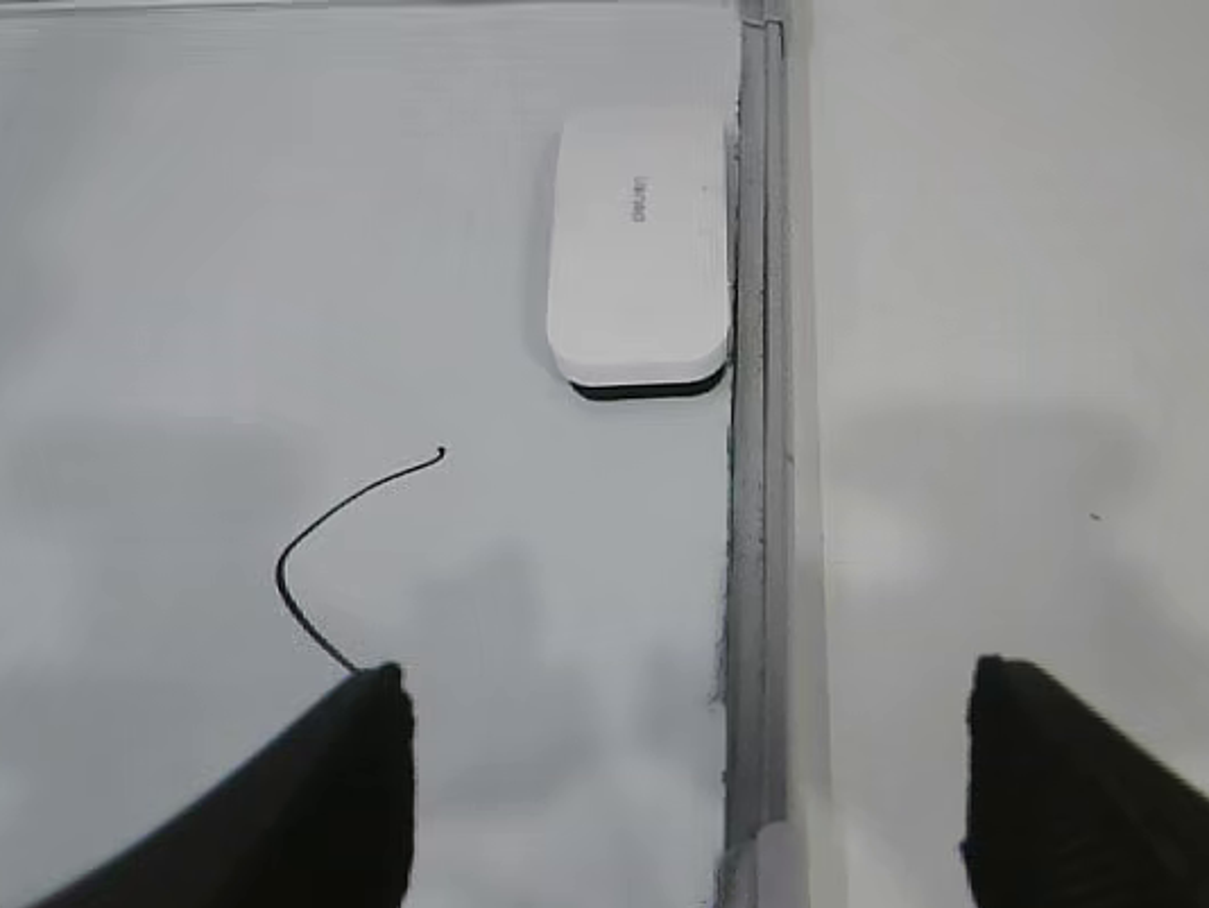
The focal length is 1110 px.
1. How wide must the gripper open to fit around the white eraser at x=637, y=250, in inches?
2.3 in
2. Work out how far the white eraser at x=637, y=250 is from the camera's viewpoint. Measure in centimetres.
37.1 cm
